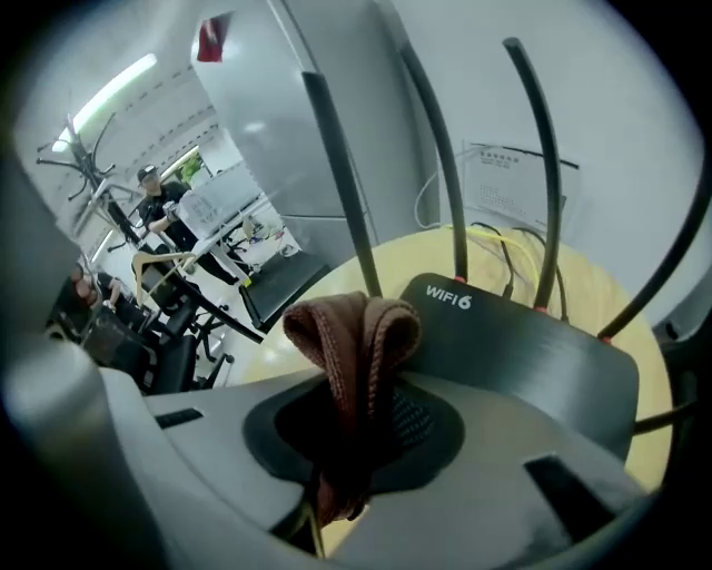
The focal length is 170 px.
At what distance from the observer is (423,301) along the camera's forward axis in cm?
14.2

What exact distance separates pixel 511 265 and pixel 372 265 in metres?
0.19

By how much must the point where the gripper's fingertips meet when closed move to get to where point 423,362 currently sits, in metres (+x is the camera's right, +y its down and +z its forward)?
(0.054, 0.005, 0.004)

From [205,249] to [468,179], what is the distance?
1.18m

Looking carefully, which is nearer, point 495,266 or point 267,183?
point 495,266

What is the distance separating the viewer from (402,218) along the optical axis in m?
0.64

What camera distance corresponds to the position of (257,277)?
803 millimetres

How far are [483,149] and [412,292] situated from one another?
0.48 m

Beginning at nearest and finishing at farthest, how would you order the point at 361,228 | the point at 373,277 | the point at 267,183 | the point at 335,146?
the point at 335,146, the point at 361,228, the point at 373,277, the point at 267,183

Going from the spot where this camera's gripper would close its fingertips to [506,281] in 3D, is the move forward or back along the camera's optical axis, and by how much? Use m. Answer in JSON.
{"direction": "forward", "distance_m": 0.061}

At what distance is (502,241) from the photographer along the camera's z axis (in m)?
0.19

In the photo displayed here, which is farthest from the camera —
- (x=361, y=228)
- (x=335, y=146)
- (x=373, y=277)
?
(x=373, y=277)

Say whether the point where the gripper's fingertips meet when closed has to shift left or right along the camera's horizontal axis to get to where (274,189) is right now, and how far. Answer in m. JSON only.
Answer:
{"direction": "left", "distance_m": 0.324}

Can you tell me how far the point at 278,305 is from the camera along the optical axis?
615 mm

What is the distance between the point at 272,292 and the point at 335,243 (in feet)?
1.16

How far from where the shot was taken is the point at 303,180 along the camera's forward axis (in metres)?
0.45

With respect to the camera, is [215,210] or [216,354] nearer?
[215,210]

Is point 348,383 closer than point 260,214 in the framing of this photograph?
Yes

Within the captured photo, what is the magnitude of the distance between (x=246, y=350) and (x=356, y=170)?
4.667 feet

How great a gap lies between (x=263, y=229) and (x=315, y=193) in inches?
104.72

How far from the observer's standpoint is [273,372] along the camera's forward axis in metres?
0.19

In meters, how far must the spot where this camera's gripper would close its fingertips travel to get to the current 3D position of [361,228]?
0.09

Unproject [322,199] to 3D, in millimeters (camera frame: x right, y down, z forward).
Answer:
(-108, -249, 471)

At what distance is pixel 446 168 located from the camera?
9.3 cm

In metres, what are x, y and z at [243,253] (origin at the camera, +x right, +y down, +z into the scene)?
(-1.866, -0.473, 2.409)

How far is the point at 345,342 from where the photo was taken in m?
0.09

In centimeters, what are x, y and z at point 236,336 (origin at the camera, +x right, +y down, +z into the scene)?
(-108.0, 48.4, 126.9)
